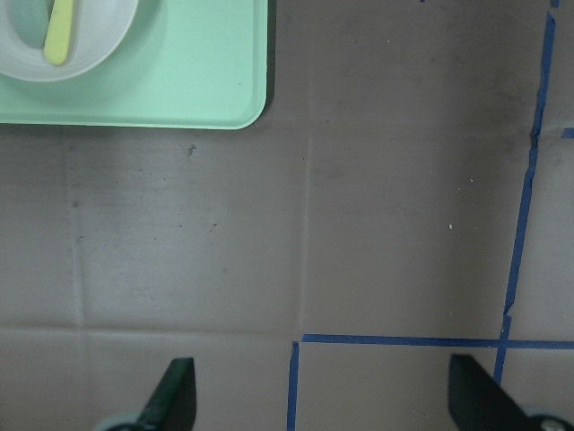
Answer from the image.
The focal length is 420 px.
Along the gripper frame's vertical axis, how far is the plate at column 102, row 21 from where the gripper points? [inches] up by 8.5 inches
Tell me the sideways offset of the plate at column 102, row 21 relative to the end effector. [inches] left by 7.6 inches
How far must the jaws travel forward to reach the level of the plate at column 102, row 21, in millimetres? 268 millimetres
